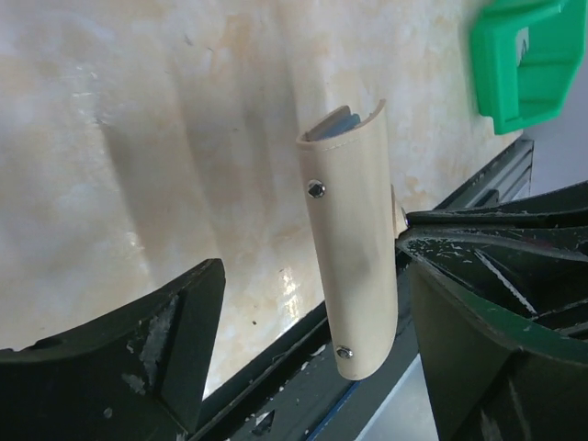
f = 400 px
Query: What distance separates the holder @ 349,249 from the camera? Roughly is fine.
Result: About 0.15 meters.
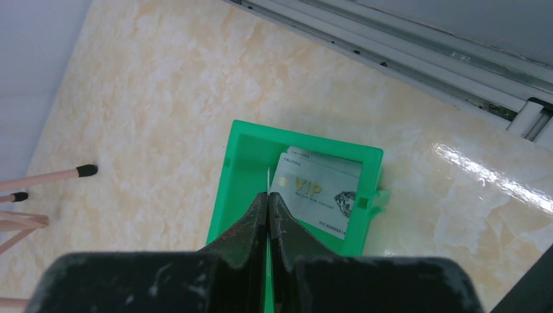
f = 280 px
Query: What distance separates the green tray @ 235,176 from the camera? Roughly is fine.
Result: About 0.23 meters.
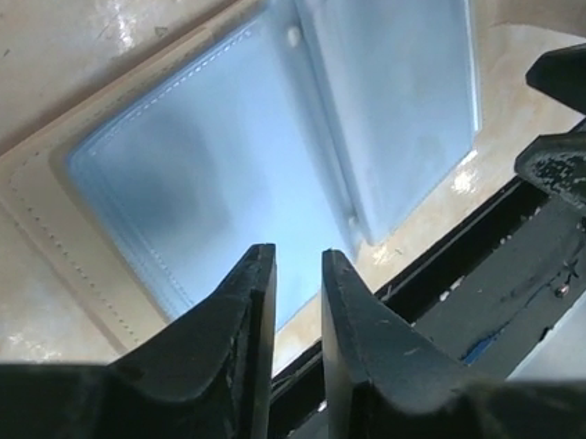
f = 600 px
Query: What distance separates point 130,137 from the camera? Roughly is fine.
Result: About 0.14 meters.
